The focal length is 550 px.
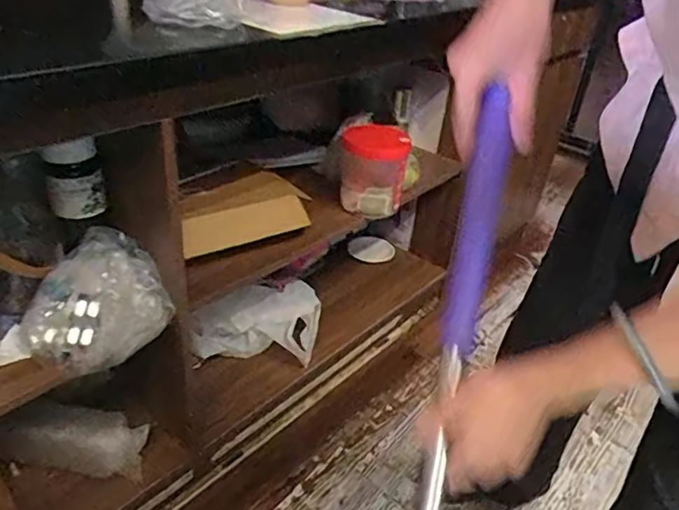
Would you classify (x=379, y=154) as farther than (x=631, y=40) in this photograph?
Yes

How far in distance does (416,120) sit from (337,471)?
0.883 meters

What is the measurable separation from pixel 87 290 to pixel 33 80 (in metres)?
0.323

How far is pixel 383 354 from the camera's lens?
56.66 inches

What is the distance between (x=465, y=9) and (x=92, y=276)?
107.0 cm

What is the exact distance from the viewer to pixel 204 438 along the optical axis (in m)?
1.065

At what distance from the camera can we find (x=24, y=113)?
507 millimetres

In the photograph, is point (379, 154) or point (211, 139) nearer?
point (211, 139)

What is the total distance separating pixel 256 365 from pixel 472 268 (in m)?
0.825

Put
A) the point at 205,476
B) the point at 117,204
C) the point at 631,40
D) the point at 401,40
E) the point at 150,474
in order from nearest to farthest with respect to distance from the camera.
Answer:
the point at 631,40 < the point at 117,204 < the point at 150,474 < the point at 205,476 < the point at 401,40

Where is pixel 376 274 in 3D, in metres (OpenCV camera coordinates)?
(0.105, 0.057, 1.583)

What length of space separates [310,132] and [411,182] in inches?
11.45

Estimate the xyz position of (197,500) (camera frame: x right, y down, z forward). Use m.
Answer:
(-0.277, 0.478, 1.077)

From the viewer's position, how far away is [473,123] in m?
0.501

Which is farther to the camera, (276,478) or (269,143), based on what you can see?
(269,143)

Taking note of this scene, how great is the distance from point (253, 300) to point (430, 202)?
659 millimetres

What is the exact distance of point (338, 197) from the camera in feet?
3.878

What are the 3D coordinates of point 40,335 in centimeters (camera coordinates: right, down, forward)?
(-39.7, 10.7, 73.5)

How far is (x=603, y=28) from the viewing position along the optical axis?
1.816ft

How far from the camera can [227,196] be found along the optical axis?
102.8 centimetres

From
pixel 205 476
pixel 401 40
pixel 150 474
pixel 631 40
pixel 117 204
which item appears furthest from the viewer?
pixel 401 40

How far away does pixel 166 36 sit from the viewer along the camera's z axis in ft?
2.406

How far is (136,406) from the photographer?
1047 mm
